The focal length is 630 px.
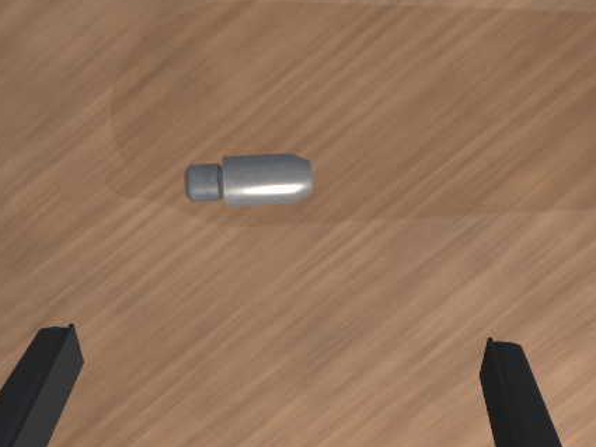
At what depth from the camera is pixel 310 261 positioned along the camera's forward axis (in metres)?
0.252

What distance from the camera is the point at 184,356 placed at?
0.258m

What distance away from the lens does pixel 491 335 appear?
0.864 feet

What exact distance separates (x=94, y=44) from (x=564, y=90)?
17.8 centimetres

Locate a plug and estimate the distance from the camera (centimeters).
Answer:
(250, 180), 22.4 centimeters

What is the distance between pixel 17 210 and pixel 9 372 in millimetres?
65

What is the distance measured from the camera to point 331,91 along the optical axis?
0.237 m

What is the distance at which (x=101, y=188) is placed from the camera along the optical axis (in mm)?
241

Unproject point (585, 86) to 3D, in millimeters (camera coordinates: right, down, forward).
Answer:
(113, -54, 242)

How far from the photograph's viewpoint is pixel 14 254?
24.5 cm

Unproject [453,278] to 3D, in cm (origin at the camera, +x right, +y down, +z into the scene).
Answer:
(6.4, 2.2, 25.7)

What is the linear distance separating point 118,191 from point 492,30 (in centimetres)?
15.4

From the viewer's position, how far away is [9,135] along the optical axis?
0.770 ft

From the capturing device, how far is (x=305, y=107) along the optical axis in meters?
0.238
